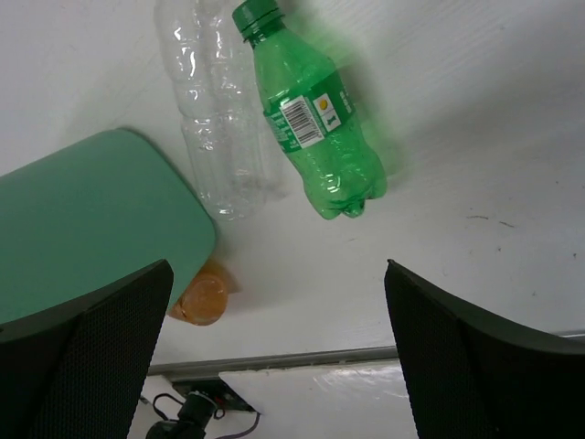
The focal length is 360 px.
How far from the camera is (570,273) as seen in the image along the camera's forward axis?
286 mm

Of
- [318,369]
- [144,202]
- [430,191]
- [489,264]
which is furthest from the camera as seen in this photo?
[318,369]

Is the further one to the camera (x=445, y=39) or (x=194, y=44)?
(x=194, y=44)

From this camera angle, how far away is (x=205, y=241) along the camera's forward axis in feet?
1.31

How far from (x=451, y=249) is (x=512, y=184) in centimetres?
7.7

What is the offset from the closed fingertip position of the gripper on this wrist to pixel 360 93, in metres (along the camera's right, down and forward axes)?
(0.057, -0.114, 0.115)

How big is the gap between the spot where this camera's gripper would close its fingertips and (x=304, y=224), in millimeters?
216

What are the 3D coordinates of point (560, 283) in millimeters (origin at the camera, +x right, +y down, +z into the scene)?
(224, 49, 296)

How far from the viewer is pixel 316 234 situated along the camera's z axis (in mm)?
365

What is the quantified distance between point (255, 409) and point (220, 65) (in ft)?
2.10

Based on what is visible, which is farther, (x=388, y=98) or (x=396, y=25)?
(x=388, y=98)

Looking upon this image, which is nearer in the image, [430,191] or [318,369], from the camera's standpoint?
[430,191]

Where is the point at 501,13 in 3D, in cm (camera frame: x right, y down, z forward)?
(12.2, -12.3, 20.6)

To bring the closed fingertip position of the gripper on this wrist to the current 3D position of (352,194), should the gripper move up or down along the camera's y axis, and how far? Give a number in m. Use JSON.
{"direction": "up", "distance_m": 0.039}

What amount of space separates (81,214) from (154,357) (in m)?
0.56

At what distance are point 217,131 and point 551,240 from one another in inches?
11.34

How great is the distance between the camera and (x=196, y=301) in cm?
42.4

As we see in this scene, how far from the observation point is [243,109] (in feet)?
1.00

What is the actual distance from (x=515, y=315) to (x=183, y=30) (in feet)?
1.27

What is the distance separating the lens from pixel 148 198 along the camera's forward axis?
342 mm

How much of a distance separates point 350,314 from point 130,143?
0.30 m

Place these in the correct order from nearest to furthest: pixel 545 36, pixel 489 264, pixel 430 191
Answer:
1. pixel 545 36
2. pixel 430 191
3. pixel 489 264

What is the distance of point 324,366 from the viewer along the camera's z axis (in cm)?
50.8

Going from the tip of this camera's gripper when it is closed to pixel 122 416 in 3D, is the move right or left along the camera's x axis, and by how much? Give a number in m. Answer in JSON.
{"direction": "left", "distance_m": 0.045}

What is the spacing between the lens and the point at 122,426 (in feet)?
0.35

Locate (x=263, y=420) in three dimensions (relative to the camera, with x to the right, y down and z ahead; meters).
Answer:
(-0.059, 0.393, 0.716)

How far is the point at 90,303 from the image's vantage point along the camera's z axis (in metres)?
0.10
